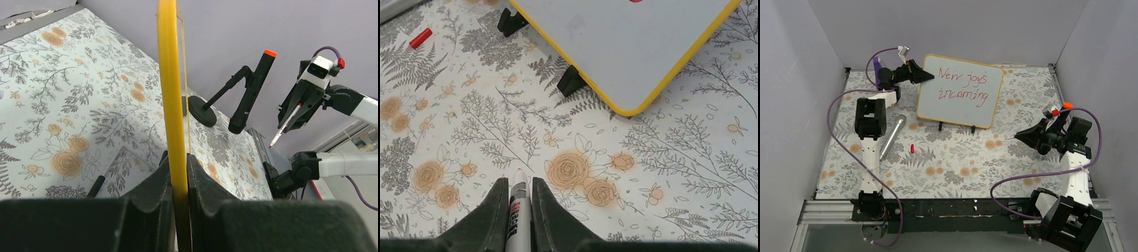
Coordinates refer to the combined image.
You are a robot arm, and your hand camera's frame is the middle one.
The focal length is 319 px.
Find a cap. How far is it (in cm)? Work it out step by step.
Position in the image: (420, 37)
Edges: (410, 47), (431, 29)
Size in pixels = sqrt((431 - 410)^2 + (47 - 29)^2) = 28 px
Real size: about 4.3 cm
Distance = focal length * real size / size in pixels = 319 * 4.3 / 28 = 49.0 cm
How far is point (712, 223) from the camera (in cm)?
26.9
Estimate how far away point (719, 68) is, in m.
0.33
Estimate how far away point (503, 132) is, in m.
0.38
